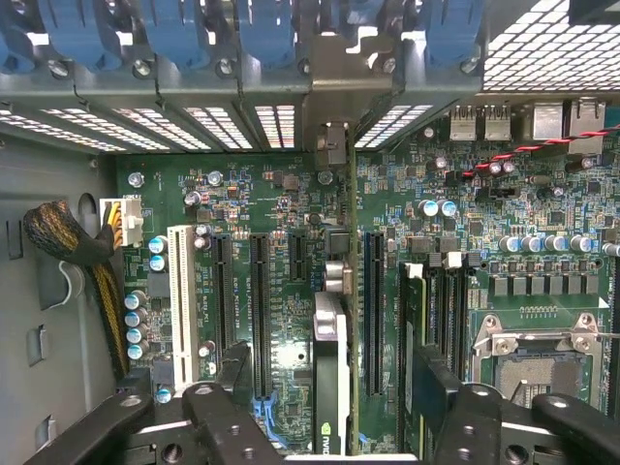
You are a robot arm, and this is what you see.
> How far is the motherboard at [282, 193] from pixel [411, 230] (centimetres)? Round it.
Approximately 7 cm.
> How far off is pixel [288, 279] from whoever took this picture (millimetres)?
About 210 mm.
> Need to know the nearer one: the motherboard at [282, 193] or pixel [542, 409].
Pixel [542, 409] is closer to the camera.
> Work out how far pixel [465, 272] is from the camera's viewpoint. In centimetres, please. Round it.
I'd say 20 cm.
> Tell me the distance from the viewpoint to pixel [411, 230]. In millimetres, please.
Looks like 210 mm.
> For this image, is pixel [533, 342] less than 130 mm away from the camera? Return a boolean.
false
